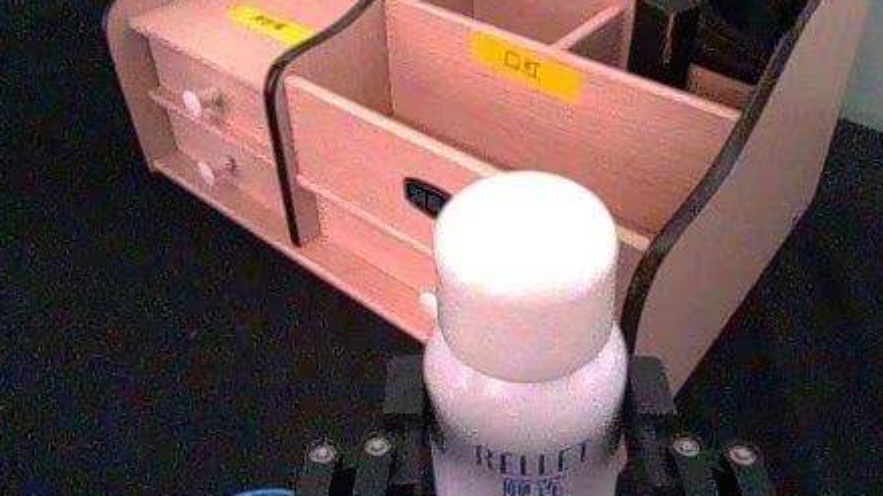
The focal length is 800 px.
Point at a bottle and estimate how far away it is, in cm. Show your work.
Location: (527, 357)
Endpoints: (423, 366), (625, 358)
Apparent span = √((625 - 423)² + (366 - 358)²) = 202 px
Actual span ≈ 3.7 cm
Depth = focal length · actual span / apparent span = 800 · 3.7 / 202 = 14.7 cm
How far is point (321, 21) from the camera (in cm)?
36.0
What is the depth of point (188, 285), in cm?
33.7
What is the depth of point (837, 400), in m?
0.29
